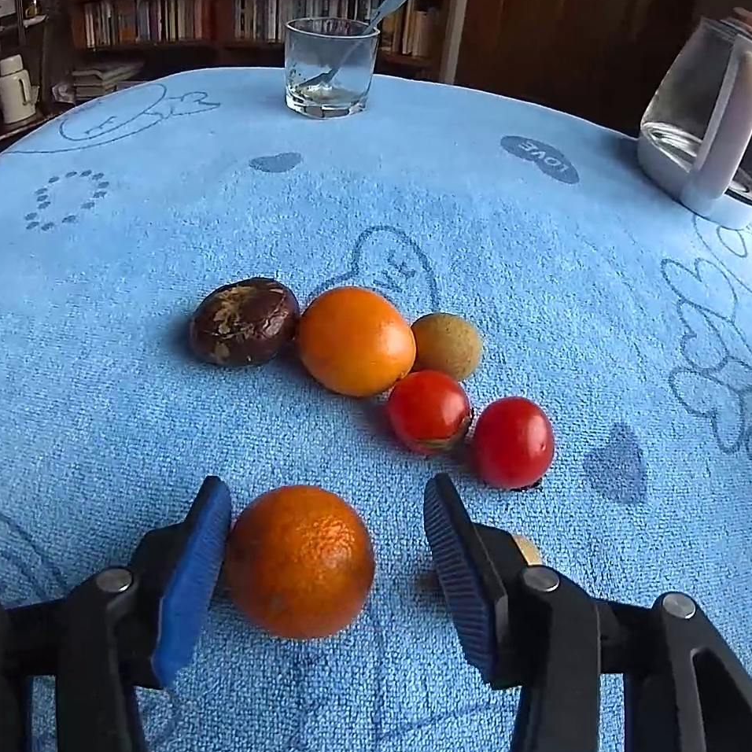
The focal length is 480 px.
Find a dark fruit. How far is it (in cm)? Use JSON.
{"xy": [243, 322], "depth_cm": 16.2}
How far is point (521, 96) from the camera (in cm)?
152.2
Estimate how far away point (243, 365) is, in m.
0.166
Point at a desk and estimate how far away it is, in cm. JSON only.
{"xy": [16, 395], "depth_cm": 15.6}
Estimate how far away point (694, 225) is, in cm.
29.6
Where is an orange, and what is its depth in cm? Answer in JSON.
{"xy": [298, 562], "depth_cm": 9.9}
